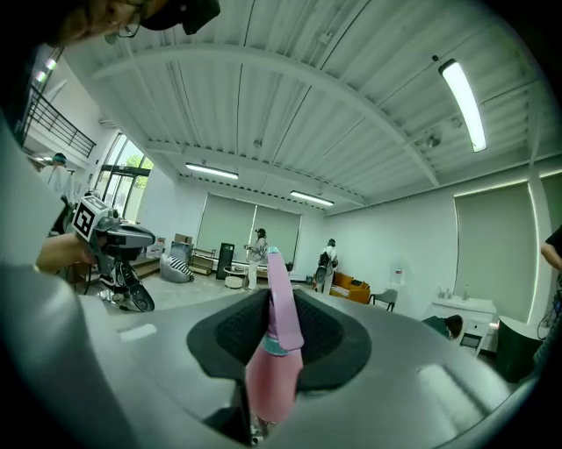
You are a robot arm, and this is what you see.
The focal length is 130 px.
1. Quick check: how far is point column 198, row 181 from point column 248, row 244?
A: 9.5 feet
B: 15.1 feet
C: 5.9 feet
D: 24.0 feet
A
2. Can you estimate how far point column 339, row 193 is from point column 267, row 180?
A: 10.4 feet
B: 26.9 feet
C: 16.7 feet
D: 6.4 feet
D
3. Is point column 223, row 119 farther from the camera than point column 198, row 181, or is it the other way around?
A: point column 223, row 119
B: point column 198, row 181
B
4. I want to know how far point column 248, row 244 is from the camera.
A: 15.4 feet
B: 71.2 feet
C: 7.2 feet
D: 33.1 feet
A
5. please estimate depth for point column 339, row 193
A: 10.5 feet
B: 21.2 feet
A
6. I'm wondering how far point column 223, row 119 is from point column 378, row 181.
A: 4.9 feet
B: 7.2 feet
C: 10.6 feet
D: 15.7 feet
C
